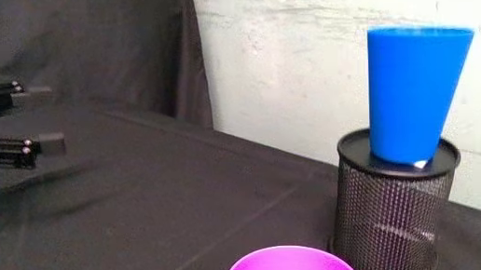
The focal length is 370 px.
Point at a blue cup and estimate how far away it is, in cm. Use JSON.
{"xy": [416, 61], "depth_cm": 20.9}
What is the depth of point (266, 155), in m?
0.496
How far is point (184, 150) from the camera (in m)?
0.521
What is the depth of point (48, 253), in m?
0.322
